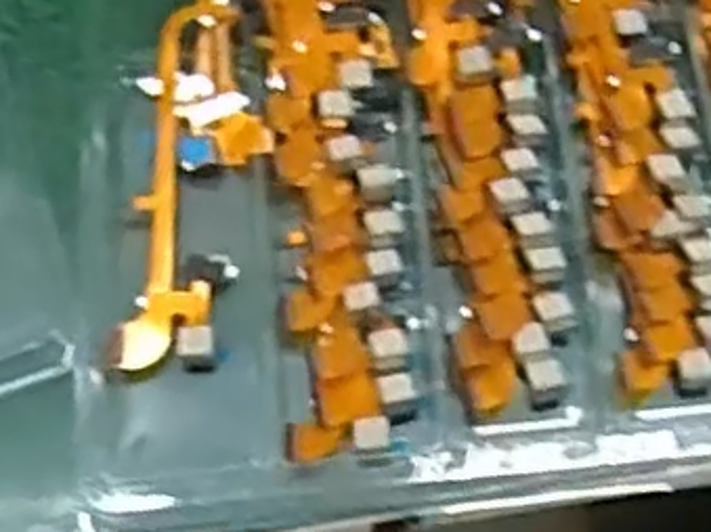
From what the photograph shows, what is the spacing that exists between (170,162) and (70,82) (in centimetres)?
4.7

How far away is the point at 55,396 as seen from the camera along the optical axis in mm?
331

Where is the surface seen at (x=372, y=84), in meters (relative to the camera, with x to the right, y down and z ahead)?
(0.005, -0.052, 0.359)

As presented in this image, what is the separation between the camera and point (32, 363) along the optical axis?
32.9cm

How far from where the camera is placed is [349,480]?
12.35 inches

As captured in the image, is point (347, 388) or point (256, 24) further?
point (256, 24)

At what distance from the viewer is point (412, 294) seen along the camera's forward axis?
332 mm

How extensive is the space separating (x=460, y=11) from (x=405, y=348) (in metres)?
0.108

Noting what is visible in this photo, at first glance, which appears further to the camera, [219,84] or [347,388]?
[219,84]

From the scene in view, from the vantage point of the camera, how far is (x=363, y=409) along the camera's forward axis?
315 mm

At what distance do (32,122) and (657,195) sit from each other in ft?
0.586

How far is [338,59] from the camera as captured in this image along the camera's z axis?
0.361 meters

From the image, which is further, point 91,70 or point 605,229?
point 91,70

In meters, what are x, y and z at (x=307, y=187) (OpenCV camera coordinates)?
(-0.013, -0.021, 0.342)

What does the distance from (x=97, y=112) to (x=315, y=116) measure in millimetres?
64

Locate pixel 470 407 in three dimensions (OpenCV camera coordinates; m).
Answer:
(0.029, 0.036, 0.316)

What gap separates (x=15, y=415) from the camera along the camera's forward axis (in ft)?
1.079

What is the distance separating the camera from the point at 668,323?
1.054ft

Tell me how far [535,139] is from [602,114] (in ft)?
0.068

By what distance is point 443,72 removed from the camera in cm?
35.8

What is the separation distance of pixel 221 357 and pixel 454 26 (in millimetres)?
118
